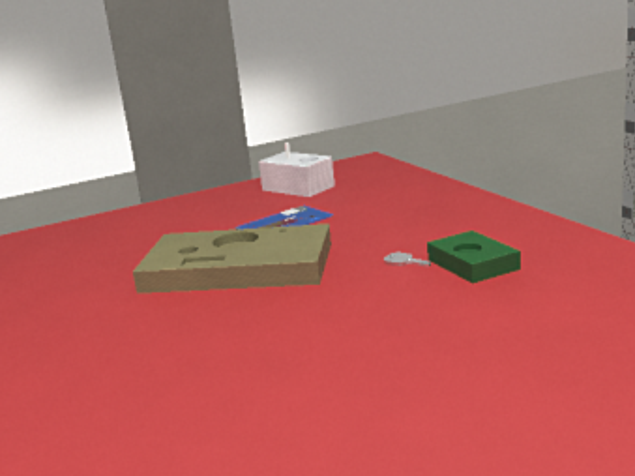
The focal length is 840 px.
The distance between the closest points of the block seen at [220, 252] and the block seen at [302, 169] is 6.1 inches.
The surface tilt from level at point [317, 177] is 90 deg.
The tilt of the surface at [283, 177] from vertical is 0 deg.
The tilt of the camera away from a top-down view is 71 deg.
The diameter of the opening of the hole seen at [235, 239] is 1.6 inches.
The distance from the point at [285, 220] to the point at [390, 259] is 6.7 inches.
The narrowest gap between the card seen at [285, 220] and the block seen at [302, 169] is 1.3 inches.
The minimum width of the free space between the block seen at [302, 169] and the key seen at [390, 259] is 8.5 inches.
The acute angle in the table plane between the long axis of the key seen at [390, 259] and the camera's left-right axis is 38 deg.
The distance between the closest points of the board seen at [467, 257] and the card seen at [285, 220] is 6.3 inches.
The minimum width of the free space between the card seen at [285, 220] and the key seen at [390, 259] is 5.2 inches.
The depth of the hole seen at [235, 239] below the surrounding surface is 0.4 inches.
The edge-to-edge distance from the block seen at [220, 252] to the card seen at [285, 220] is 1.0 inches.
